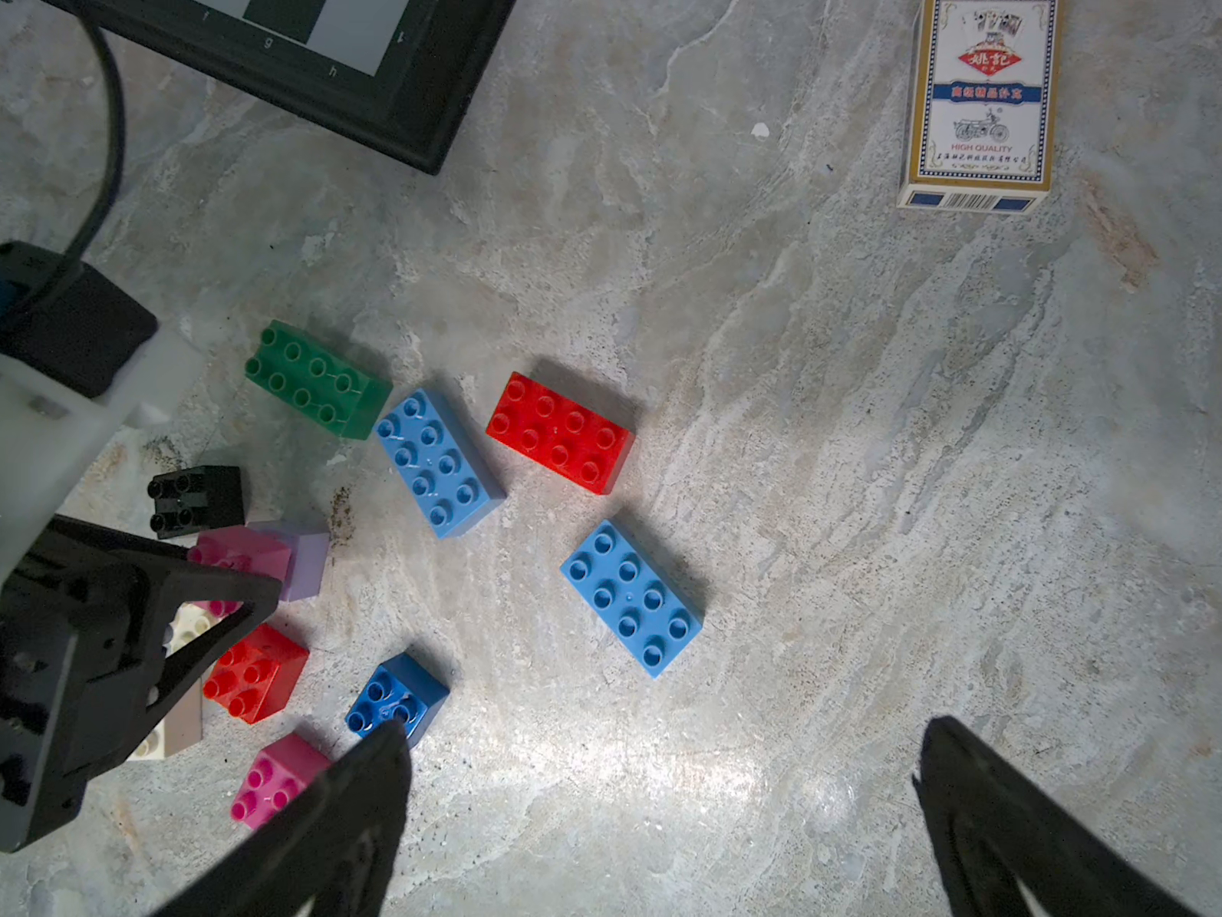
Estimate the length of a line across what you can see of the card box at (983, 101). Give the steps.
Real size ≈ 5.7 cm
Edges: (913, 98), (1051, 104)
Apparent size = √((1051 − 913)² + (104 − 98)²) = 138 px
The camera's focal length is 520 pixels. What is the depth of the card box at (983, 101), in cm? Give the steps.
Distance from the camera = focal length × real size / apparent size = 520 × 5.7 / 138 = 21.5 cm
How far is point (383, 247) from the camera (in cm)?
27.7
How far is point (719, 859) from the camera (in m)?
0.236
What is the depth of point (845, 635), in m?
0.235
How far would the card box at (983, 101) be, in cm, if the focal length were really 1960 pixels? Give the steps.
Distance from the camera = focal length × real size / apparent size = 1960 × 5.7 / 138 = 81.0 cm
